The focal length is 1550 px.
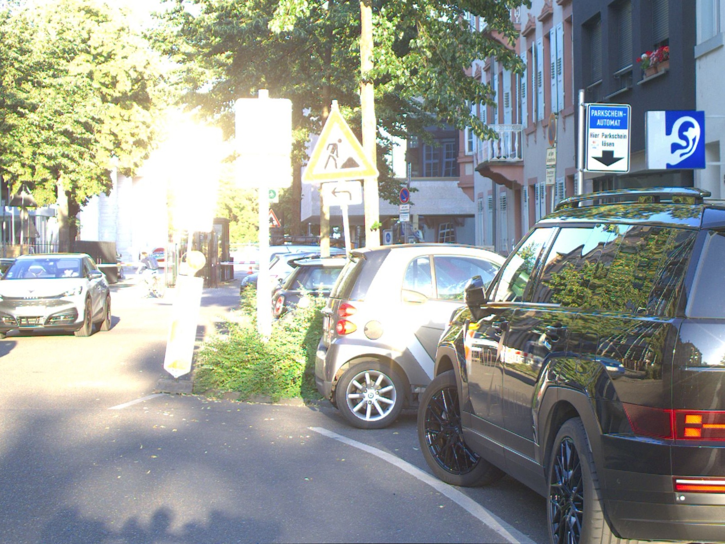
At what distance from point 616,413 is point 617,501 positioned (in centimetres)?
36

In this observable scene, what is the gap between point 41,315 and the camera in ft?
95.0

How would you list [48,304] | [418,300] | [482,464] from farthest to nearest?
[48,304] > [418,300] > [482,464]

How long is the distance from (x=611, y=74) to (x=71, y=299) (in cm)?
1125

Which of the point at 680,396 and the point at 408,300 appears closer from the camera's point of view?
the point at 680,396

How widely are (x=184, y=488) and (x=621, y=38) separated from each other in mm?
20370

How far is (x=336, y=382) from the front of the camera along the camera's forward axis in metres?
13.2

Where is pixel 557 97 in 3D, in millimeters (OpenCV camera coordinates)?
(4570, -4049, 36287)

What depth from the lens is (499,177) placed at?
155 ft

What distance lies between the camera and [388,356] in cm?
1292

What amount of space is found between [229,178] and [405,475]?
24.8ft

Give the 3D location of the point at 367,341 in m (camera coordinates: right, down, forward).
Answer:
(0.04, 0.58, 12.94)

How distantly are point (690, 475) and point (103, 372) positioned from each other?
14747 mm

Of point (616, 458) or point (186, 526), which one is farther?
point (186, 526)

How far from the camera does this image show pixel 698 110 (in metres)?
23.2

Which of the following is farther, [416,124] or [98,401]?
[416,124]

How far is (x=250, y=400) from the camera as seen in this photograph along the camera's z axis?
15781 mm

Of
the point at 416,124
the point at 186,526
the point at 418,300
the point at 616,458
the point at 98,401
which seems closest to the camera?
the point at 616,458

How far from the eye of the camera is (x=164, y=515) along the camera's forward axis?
8.79 meters

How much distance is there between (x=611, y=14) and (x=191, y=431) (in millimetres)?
18659

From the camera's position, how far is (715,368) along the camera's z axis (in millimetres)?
5873

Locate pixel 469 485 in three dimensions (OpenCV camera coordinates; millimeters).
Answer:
(655, 1300, 9535)

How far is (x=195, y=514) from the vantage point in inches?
348
